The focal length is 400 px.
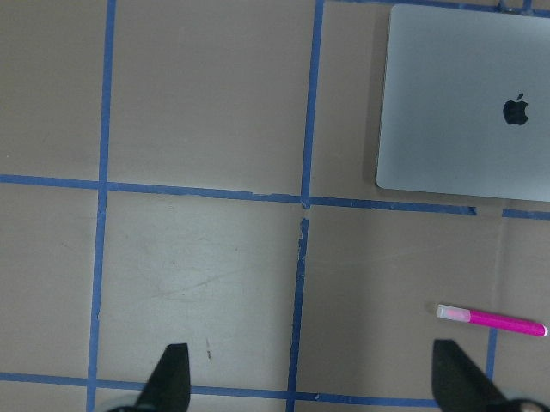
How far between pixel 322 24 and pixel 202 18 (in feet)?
0.457

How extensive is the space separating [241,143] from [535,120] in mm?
348

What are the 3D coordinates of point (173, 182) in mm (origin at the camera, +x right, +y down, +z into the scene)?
(-124, -27, 468)

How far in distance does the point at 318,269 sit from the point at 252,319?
10.0 centimetres

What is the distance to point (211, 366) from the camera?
0.480 metres

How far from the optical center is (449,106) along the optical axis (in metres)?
0.464

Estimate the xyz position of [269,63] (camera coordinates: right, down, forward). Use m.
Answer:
(-0.011, -0.166, 0.462)

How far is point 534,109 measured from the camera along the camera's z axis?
0.466 m

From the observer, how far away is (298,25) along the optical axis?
1.512 feet

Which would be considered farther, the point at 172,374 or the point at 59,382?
the point at 59,382

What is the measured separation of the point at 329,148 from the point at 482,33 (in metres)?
0.221

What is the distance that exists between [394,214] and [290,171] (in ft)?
0.438

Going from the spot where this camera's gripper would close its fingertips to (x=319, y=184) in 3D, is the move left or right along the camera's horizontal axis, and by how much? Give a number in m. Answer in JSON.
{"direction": "right", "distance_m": 0.036}

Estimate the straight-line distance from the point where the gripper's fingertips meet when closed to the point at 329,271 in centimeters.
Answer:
32.1

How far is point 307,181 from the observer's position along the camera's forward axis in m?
0.470

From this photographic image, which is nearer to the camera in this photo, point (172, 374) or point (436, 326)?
point (172, 374)

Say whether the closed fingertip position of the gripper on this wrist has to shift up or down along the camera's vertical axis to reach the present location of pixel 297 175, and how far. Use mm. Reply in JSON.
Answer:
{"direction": "up", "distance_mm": 94}

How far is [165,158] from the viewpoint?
0.466 metres

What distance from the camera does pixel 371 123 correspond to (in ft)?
1.536

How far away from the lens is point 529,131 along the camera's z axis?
46.7cm

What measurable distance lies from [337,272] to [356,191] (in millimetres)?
99

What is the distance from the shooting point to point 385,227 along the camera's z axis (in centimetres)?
47.5

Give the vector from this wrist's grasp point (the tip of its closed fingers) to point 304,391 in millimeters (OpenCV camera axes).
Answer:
(20, 169, 324)

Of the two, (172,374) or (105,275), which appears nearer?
(172,374)

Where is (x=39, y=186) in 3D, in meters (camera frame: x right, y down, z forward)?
(-0.281, -0.022, 0.465)
